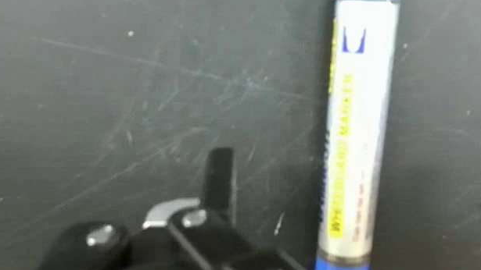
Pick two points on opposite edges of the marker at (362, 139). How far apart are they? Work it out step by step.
True size ~ 1.9 cm
Opposite edges: (325, 136), (384, 141)
Size in pixels = sqrt((384 - 325)**2 + (141 - 136)**2) = 59 px
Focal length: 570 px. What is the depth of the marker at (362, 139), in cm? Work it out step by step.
Depth = focal length * true size / size in pixels = 570 * 1.9 / 59 = 18.4 cm
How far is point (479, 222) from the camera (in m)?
0.20
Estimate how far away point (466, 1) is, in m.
0.18
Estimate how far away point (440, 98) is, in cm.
19.2
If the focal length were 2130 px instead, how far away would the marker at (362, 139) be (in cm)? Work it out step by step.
Depth = focal length * true size / size in pixels = 2130 * 1.9 / 59 = 68.6 cm
